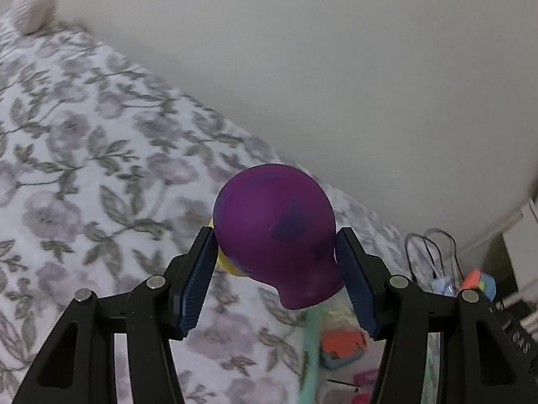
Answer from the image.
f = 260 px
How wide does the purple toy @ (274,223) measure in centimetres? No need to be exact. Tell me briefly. It's about 5 cm across.
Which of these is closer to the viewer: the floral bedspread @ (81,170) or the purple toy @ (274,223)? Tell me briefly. Pretty sure it's the purple toy.
